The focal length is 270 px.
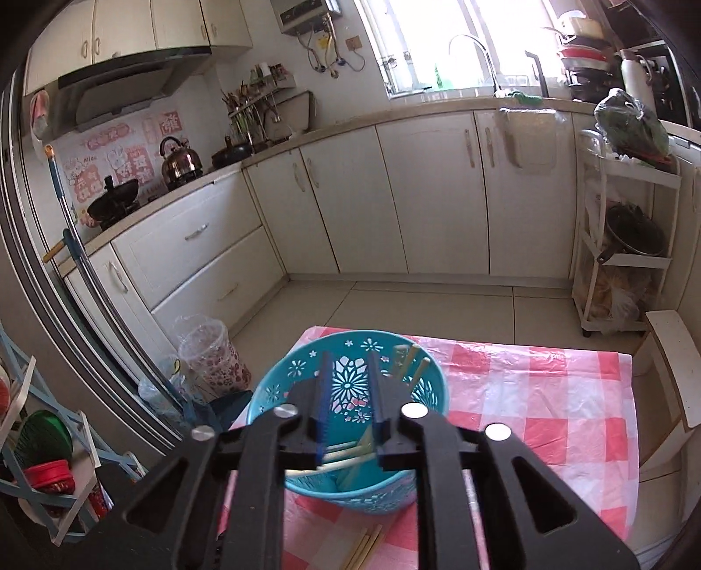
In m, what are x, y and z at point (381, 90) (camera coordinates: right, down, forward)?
(0.171, -1.130, 1.186)

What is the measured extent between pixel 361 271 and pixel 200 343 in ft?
2.699

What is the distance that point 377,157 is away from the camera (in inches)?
37.40

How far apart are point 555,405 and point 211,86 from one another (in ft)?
7.693

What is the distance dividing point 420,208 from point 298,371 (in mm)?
946

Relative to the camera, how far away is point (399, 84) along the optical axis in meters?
1.159

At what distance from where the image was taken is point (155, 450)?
0.445m

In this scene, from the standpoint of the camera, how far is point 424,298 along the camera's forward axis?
3.796 feet

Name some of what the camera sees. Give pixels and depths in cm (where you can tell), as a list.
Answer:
- table (548, 395): 24.3 cm
- teal plastic basket (281, 395)

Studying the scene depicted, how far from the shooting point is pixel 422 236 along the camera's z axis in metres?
1.081

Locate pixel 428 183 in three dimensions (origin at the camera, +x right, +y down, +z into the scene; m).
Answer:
(0.294, -0.417, 0.928)

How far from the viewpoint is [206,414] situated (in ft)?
2.561

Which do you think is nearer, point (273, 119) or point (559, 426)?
point (559, 426)

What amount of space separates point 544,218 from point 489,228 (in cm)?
23.0

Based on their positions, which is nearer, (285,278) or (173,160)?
(173,160)

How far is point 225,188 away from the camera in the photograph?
115.8 centimetres

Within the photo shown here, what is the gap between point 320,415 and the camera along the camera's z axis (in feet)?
0.259
